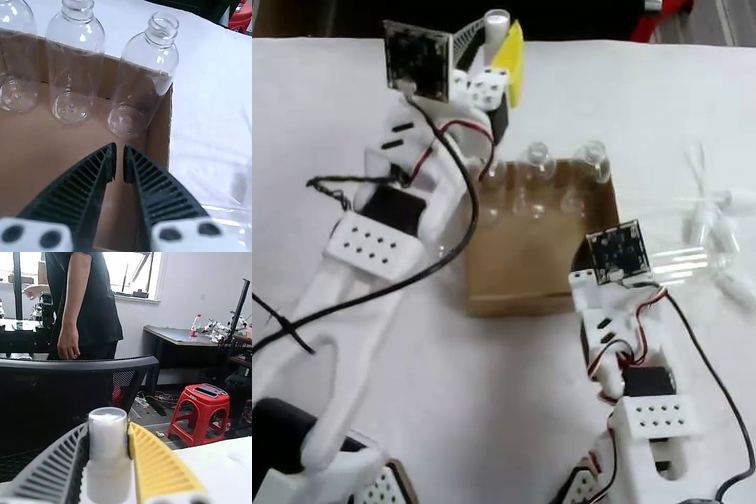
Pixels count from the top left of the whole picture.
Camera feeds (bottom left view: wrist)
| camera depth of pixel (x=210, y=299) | 7.2 feet |
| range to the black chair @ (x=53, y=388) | 1.5 feet |
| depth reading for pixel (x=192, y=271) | 6.7 feet |
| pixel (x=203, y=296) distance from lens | 7.1 feet |
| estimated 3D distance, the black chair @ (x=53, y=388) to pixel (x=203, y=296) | 6.7 feet |
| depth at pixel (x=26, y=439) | 1.7 feet |
